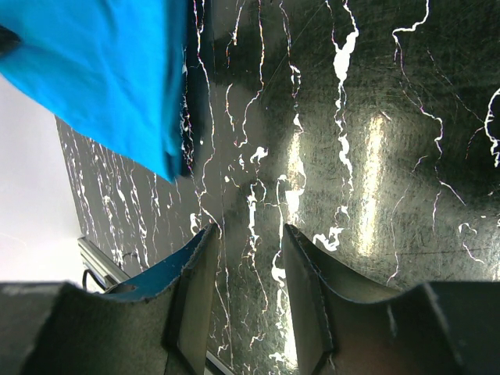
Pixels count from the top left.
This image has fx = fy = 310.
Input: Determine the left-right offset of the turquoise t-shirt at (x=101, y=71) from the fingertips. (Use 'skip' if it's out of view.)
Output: 16 centimetres left
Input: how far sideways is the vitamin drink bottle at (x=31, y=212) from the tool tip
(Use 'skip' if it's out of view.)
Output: skip
